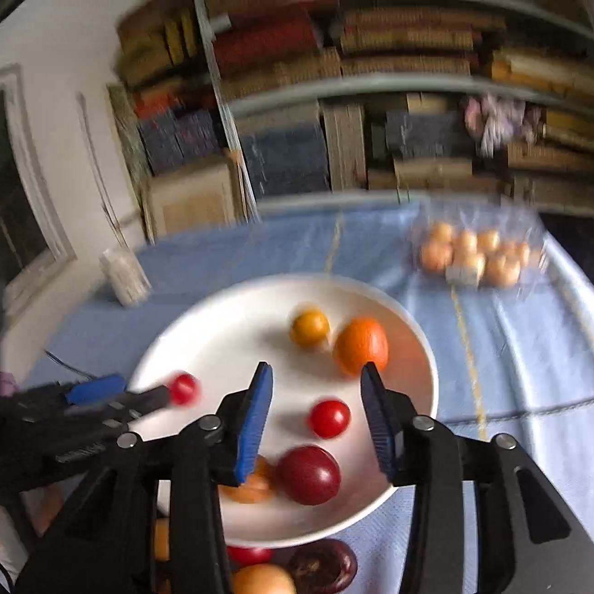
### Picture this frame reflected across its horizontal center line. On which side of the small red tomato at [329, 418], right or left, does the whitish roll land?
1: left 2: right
1

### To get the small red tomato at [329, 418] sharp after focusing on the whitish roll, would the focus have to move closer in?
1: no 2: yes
2

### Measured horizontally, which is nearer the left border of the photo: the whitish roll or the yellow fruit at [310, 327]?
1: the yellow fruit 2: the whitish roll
2

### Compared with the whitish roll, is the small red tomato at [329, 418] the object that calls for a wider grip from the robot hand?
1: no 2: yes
1

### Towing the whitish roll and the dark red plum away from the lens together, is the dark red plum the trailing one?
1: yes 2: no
1

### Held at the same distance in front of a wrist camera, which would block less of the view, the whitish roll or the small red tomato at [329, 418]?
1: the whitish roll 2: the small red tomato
2

